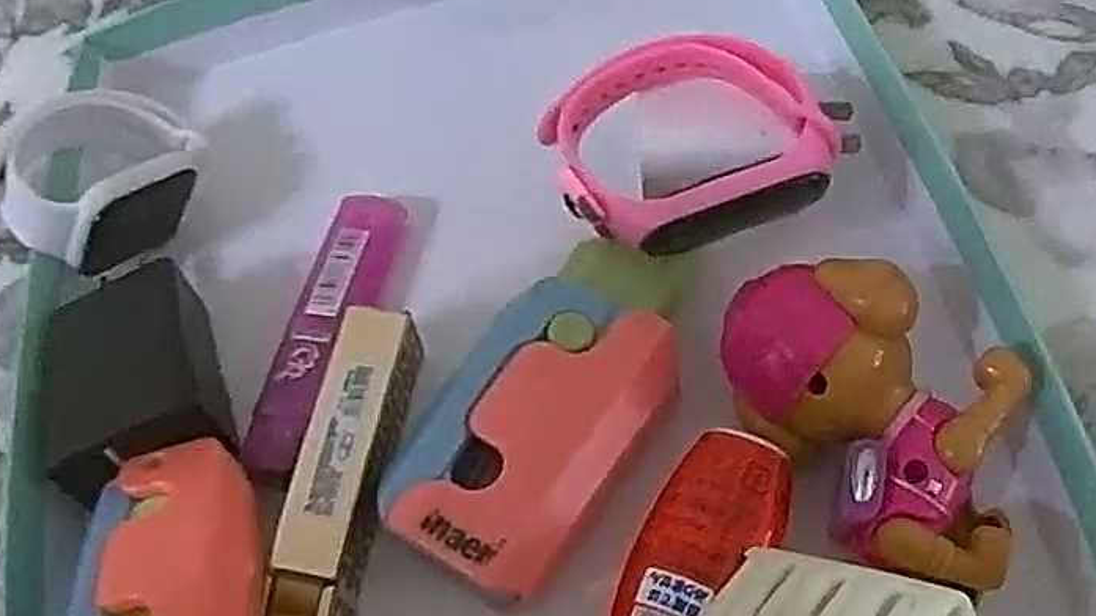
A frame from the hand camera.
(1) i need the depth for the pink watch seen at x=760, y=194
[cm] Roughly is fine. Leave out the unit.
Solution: 21
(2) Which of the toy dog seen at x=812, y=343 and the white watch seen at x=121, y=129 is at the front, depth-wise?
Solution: toy dog
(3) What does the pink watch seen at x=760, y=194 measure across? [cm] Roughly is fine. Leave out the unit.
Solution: 6
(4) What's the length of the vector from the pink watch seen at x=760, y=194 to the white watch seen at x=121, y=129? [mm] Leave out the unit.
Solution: 183
